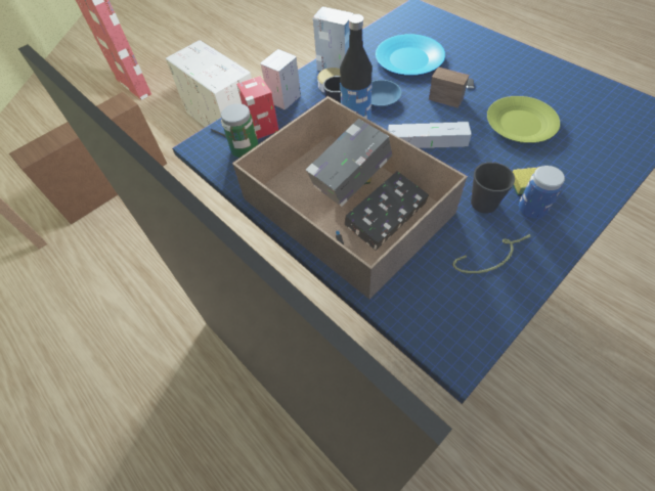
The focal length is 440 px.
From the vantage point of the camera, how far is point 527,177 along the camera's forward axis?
1.009 m

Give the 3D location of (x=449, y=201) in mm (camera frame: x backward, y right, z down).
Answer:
(-911, 254, -93)

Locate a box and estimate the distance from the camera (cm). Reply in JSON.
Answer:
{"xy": [386, 210], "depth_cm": 95.9}

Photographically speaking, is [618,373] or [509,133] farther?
[618,373]

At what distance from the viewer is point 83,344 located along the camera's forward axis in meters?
1.804

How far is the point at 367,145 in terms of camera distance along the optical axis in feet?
2.977

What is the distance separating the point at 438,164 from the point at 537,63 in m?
0.637

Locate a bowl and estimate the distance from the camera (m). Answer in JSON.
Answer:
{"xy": [385, 92], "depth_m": 1.249}

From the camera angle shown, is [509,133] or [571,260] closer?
[571,260]

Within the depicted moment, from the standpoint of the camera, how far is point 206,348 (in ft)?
5.790

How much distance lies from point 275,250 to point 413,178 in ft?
3.599

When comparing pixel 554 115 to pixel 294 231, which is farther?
pixel 554 115

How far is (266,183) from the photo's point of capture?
1079 millimetres

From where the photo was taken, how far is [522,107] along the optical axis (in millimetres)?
1177

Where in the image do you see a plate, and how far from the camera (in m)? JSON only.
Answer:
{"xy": [409, 54], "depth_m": 1.344}

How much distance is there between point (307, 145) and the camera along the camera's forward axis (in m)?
1.118

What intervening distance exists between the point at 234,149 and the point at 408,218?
472mm

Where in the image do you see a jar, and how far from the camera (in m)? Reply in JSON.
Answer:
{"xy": [238, 129], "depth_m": 1.053}

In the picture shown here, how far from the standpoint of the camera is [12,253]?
2.086 metres

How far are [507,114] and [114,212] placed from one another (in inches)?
73.48

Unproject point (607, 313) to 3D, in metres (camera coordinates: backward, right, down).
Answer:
(-1.756, 1.121, 0.273)
